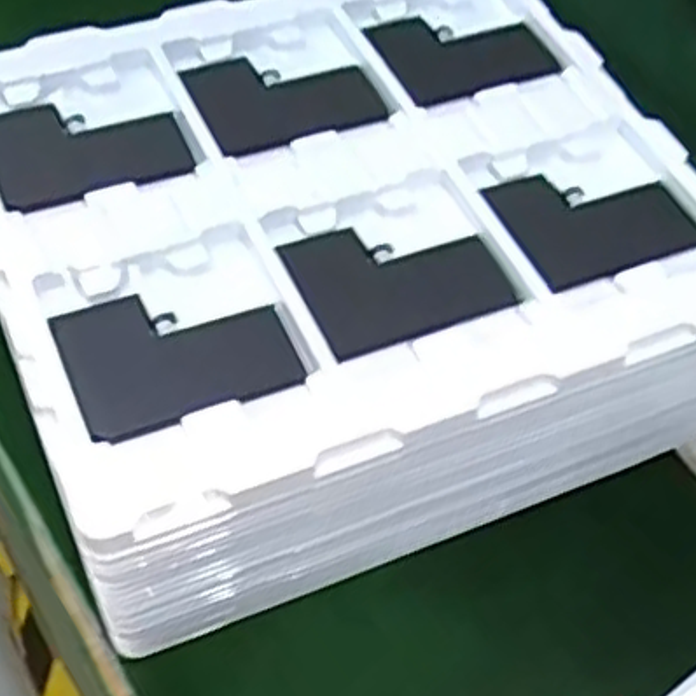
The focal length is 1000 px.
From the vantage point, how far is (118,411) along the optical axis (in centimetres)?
38.5

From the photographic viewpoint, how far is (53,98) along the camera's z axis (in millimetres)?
497

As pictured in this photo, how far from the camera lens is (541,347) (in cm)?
41.1

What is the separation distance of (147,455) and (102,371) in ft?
0.14

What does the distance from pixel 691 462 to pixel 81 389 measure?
30.4 centimetres

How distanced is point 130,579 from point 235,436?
6.7cm

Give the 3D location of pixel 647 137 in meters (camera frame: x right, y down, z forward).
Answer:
(0.145, -0.102, 0.495)

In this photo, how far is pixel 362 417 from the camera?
0.38 meters

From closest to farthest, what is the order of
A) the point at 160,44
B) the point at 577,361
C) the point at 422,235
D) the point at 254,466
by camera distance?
1. the point at 254,466
2. the point at 577,361
3. the point at 422,235
4. the point at 160,44

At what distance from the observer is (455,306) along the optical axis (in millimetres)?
430

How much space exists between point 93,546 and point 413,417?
0.13 m

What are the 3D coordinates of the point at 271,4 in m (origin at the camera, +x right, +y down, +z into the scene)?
(-0.041, -0.185, 0.554)

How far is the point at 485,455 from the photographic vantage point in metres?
0.42

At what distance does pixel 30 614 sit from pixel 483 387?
0.97 meters

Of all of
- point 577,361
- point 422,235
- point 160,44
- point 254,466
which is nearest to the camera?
point 254,466

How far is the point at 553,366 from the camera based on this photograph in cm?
40.4

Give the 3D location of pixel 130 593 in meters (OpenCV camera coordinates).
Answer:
(-0.084, 0.095, 0.382)

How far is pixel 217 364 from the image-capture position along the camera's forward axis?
404mm

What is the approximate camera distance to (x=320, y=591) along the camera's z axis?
45.5 centimetres

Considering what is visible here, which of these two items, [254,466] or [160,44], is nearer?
[254,466]

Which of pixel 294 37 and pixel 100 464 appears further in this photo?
pixel 294 37

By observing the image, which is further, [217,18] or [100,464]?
[217,18]

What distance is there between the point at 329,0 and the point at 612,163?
17.5cm
